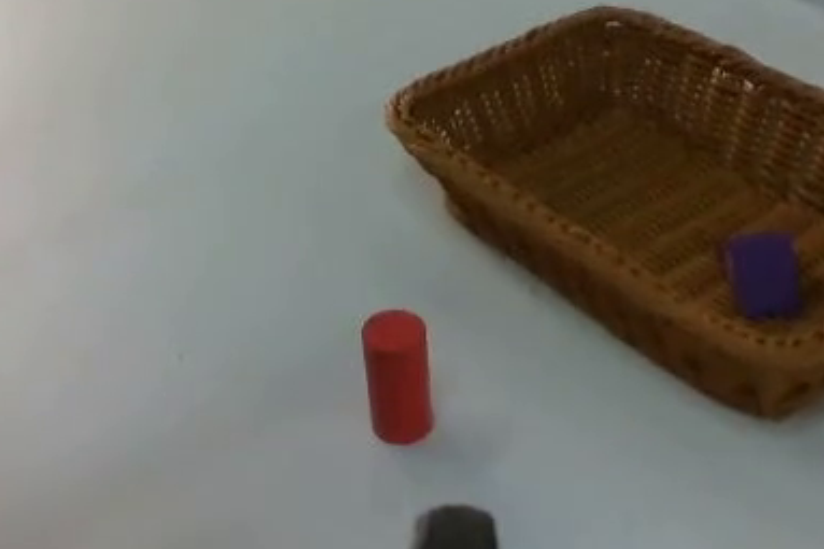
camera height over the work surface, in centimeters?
44.1 cm
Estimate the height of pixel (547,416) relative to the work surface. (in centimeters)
0.0 cm
